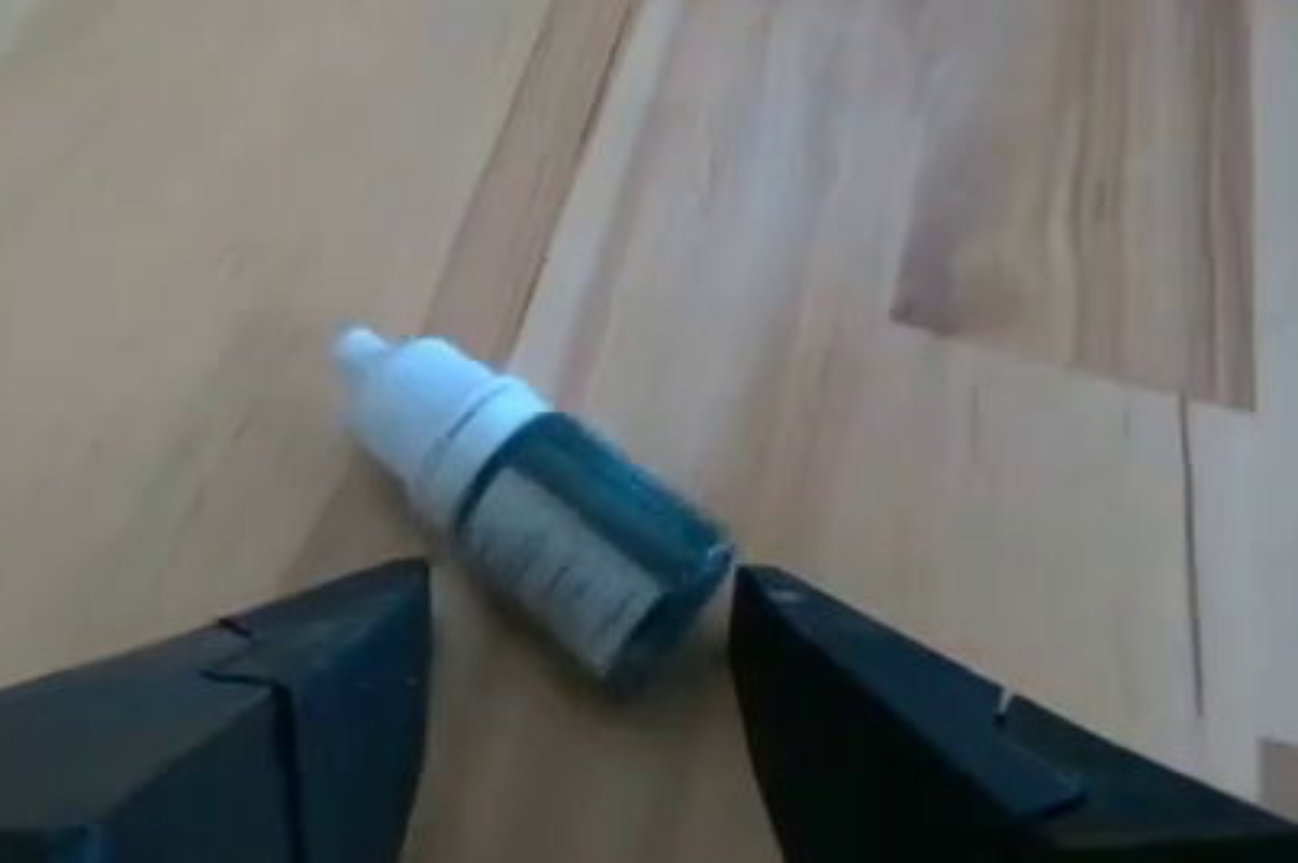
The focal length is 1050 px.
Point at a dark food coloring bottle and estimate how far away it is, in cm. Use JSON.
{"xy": [542, 516], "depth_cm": 10.0}
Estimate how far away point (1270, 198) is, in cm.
13.4
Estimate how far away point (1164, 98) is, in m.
0.14
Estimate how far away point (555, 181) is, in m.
0.14
